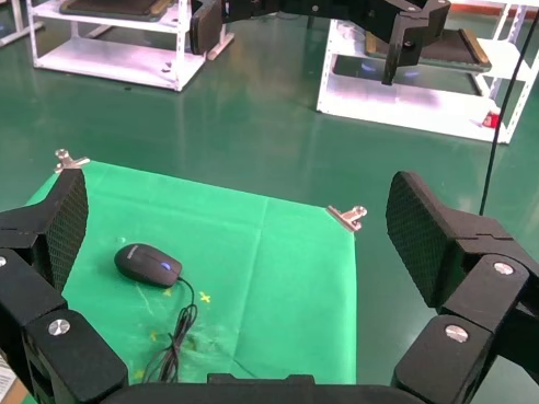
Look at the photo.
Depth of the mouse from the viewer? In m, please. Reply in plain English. The mouse lies at roughly 0.703 m from the camera.
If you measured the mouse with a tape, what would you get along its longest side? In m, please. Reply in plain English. The longest visible dimension of the mouse is 0.101 m.
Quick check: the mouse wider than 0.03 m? yes
